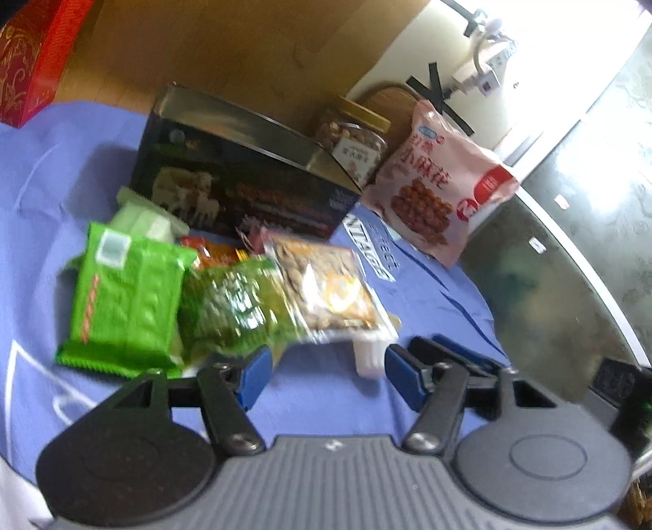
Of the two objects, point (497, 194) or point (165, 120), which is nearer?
point (165, 120)

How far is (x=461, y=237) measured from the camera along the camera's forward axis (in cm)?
52.2

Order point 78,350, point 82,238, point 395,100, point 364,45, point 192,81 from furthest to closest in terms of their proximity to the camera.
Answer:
point 395,100 → point 364,45 → point 192,81 → point 82,238 → point 78,350

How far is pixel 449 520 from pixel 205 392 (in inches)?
2.79

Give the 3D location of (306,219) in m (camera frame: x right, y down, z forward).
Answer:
(-0.026, -0.057, 0.281)

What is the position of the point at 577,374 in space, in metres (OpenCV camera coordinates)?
(0.504, 0.195, 0.455)

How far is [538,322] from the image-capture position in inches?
21.40

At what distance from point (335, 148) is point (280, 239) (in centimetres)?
21.4

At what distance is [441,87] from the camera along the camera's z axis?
46.0 cm

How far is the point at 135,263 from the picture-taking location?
0.451 feet

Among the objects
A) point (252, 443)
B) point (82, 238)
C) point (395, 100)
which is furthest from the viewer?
point (395, 100)

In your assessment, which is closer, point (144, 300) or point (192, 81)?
point (144, 300)

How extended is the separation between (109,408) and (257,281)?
5.86 inches

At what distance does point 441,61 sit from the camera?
0.41 metres

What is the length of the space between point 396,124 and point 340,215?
299 millimetres

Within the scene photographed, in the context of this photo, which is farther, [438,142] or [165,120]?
[438,142]

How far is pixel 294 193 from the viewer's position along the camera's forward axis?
25.2cm

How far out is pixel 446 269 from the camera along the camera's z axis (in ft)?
1.85

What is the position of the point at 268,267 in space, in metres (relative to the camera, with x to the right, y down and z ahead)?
(-0.047, -0.009, 0.219)

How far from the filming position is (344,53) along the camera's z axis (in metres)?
0.36

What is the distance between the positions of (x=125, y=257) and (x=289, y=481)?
0.14m

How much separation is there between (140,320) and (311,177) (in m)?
0.18

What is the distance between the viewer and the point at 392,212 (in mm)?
528
